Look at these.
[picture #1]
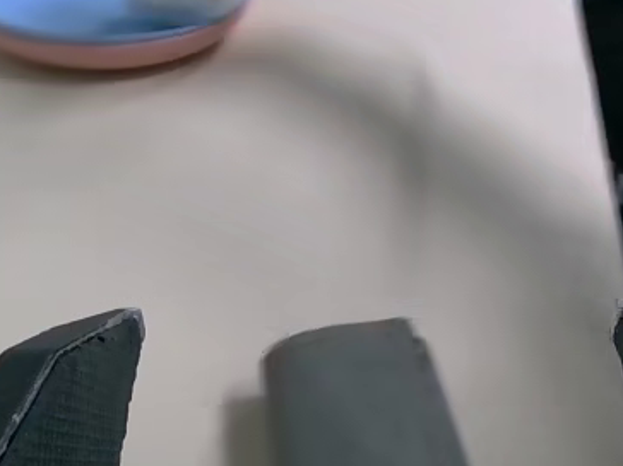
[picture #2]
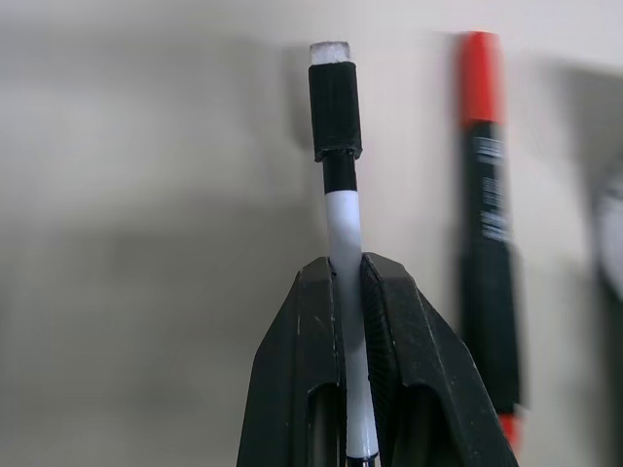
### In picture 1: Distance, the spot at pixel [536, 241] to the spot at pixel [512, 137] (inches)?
Just about 3.6 inches.

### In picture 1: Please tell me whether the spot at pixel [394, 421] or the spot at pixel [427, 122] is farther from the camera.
The spot at pixel [427, 122], it's more distant.

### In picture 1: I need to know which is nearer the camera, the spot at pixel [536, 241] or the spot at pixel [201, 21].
It's the spot at pixel [536, 241].

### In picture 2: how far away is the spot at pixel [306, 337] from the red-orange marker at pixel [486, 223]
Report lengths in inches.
Close to 3.0 inches.

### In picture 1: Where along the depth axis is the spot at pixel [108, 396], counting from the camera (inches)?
About 3.4 inches.

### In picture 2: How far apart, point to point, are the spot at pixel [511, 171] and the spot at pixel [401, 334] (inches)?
Roughly 3.6 inches.

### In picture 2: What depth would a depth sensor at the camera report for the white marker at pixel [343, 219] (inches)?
That's 4.0 inches.

